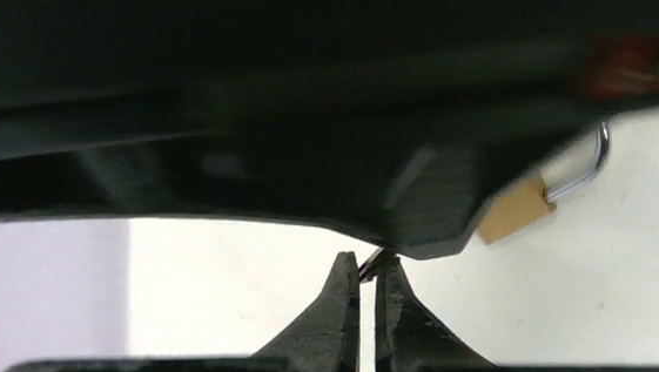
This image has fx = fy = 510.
Input: Which is the closer of the two, the point at (610, 275) or the point at (468, 12)?
A) the point at (468, 12)
B) the point at (610, 275)
Output: A) the point at (468, 12)
Input: What's the camera's distance to the point at (641, 254)?
A) 2 inches
B) 5 inches
C) 10 inches
D) 3 inches
Output: C) 10 inches
Input: Less than 24 inches between the lens and the point at (539, 261)?
A) Yes
B) No
Output: A) Yes
